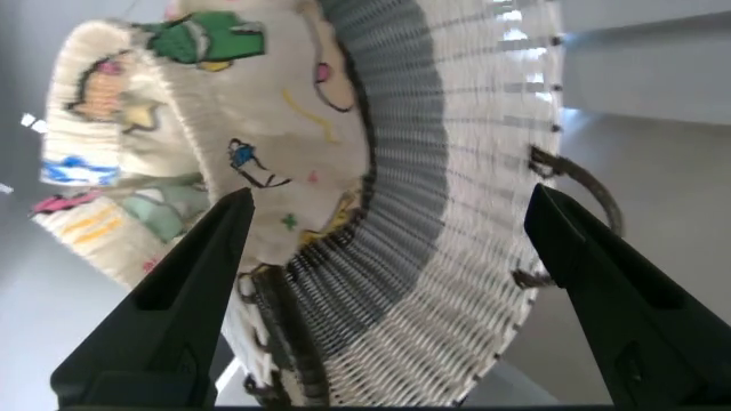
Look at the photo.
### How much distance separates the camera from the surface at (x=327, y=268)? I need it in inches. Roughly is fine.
Roughly 23 inches

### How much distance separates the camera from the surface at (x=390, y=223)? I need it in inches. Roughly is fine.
Roughly 22 inches

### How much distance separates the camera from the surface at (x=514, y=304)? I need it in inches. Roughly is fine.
Roughly 15 inches

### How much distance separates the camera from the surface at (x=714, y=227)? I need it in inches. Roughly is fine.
Roughly 31 inches

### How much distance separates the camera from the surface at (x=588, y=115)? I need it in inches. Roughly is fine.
Roughly 41 inches

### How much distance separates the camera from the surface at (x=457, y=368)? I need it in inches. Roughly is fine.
Roughly 16 inches

